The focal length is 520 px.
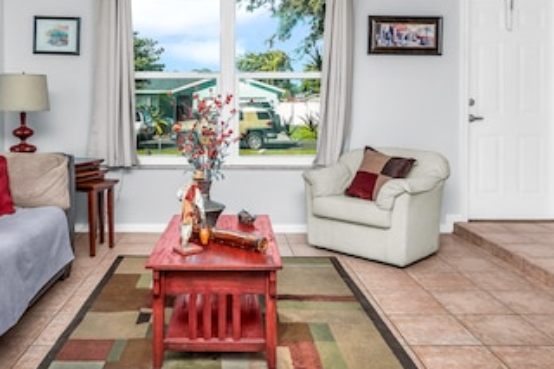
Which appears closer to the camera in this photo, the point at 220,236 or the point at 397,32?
the point at 220,236

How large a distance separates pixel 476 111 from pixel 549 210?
1099mm

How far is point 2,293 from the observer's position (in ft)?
7.60

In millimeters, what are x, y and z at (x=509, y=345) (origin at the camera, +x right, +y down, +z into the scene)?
(1101, 748, 2741)

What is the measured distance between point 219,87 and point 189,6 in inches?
31.4

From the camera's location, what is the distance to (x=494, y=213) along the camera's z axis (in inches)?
196

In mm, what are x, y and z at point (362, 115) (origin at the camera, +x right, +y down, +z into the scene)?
(756, -641, 4711)

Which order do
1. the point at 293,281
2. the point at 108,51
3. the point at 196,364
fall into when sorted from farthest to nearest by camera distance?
the point at 108,51, the point at 293,281, the point at 196,364

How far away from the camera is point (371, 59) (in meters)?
4.65

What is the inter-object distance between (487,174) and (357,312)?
2502mm

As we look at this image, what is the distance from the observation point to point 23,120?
4.09 metres

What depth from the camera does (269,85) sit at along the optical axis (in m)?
4.70

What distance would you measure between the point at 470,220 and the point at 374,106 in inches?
52.8

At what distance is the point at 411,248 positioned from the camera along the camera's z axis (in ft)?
12.8

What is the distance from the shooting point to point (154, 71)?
4584 millimetres

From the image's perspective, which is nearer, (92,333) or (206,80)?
(92,333)

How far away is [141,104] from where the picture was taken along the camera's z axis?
4646 mm

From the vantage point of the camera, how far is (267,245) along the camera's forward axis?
2.49m

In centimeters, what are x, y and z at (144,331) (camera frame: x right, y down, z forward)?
(-68, 72, 269)

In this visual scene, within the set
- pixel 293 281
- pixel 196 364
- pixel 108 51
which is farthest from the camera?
pixel 108 51

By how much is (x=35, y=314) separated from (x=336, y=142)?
8.97 ft

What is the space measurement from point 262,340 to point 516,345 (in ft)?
4.12
